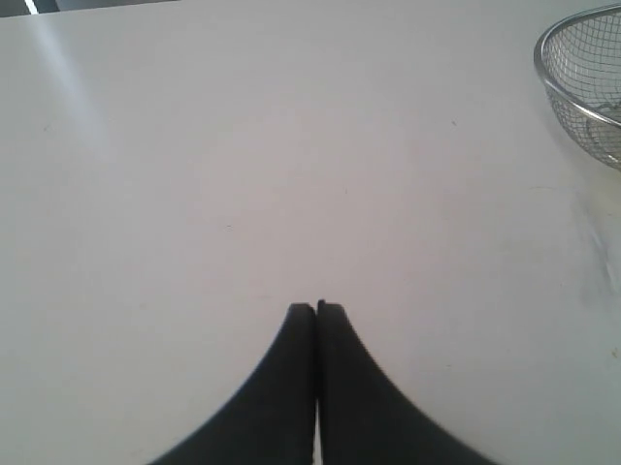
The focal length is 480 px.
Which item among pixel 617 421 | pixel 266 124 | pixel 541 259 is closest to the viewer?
pixel 617 421

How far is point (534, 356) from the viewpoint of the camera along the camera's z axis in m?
0.241

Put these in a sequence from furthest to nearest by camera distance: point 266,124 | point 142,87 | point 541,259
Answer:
point 142,87
point 266,124
point 541,259

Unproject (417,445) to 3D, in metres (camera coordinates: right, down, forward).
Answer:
(0.014, 0.031, 0.063)

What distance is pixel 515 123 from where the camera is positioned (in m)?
0.394

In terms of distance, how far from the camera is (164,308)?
0.908ft

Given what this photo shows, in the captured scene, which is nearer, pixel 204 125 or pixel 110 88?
pixel 204 125

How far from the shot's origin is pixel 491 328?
0.254m

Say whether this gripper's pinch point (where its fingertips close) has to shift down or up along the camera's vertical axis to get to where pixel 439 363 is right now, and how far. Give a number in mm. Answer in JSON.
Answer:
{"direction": "down", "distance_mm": 45}

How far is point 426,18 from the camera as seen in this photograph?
1.819ft

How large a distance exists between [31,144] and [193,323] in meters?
0.256

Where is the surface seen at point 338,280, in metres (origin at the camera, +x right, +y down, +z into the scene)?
(0.017, 0.042, 0.284)

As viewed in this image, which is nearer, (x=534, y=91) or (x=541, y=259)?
(x=541, y=259)

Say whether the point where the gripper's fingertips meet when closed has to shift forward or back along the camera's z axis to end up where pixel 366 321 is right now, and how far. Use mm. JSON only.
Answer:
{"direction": "forward", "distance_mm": 143}

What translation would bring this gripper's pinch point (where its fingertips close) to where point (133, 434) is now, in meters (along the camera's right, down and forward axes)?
(-0.083, 0.072, 0.104)

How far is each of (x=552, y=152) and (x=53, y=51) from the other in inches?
21.14

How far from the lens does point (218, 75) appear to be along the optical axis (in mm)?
495

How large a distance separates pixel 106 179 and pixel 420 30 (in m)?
0.370

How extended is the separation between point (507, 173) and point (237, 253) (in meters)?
0.202

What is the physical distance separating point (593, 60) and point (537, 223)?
0.184 m

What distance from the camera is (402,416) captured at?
2.80 inches

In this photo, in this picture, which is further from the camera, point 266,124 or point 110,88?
point 110,88

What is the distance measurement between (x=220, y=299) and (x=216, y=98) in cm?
24.4

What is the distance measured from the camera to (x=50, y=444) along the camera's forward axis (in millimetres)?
222

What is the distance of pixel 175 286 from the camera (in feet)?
0.947

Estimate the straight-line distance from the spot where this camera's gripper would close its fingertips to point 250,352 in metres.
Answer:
0.143

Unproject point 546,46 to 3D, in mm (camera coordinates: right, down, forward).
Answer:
(174, -120, 353)
